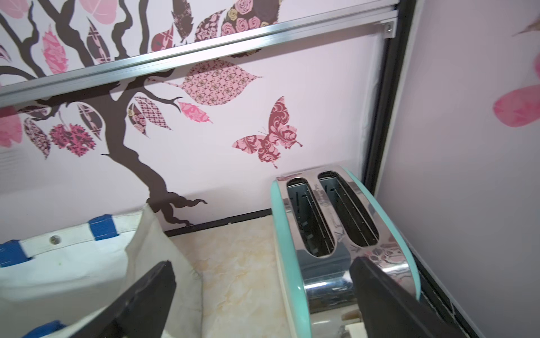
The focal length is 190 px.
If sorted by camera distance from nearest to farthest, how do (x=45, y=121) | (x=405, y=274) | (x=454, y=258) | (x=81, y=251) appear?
(x=405, y=274) → (x=81, y=251) → (x=454, y=258) → (x=45, y=121)

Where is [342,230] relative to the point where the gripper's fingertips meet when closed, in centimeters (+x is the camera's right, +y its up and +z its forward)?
(11.2, -4.0, 17.5)

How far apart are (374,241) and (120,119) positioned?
53.9cm

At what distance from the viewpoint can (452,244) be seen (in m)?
0.359

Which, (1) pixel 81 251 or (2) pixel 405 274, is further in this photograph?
(1) pixel 81 251

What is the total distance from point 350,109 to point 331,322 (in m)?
0.433

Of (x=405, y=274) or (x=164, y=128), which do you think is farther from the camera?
(x=164, y=128)

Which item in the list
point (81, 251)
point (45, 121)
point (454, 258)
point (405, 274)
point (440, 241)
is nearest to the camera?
point (405, 274)

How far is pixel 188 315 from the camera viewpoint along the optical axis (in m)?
0.338

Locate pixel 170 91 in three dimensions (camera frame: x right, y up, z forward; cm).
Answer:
(-20.1, 14.5, 41.2)

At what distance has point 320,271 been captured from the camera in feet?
0.775

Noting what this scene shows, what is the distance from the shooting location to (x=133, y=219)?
30.9 cm

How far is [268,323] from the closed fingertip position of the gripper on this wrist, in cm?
35.1

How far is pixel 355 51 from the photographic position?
424 mm

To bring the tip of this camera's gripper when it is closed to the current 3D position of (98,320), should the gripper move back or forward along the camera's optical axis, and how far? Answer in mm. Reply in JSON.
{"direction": "back", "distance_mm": 34}

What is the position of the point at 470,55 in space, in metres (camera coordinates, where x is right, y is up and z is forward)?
(0.309, 0.147, 0.280)

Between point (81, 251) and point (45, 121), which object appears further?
point (45, 121)

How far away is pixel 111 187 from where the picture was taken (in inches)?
20.30

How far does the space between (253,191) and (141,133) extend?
32.9 cm

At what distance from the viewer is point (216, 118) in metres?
0.459

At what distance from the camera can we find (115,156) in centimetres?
47.2

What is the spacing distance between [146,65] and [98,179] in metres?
0.337

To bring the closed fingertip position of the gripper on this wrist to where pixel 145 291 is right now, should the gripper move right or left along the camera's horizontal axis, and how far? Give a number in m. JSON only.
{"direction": "left", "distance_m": 0.047}

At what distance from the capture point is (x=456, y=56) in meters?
0.299

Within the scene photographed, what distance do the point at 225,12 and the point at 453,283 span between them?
2.135 feet

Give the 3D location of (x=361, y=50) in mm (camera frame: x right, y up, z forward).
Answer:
(221, 234, 424)

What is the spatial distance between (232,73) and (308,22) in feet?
0.564
